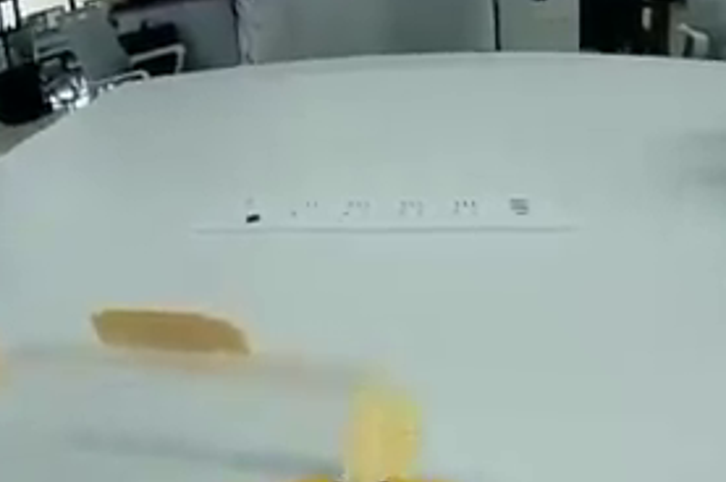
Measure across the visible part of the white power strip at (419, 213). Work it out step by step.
True span ≈ 27.6 cm
Opposite edges: (218, 216), (556, 212)
Span in pixels = √((556 - 218)² + (216 - 212)²) = 338 px
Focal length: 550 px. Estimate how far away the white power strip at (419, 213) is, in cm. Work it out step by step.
Depth = focal length × true span / span in pixels = 550 × 27.6 / 338 = 44.9 cm
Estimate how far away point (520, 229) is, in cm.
39.0
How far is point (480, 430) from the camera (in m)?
0.23
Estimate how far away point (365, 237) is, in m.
0.40
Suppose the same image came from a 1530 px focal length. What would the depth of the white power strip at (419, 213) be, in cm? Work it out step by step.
Depth = focal length × true span / span in pixels = 1530 × 27.6 / 338 = 124.9 cm
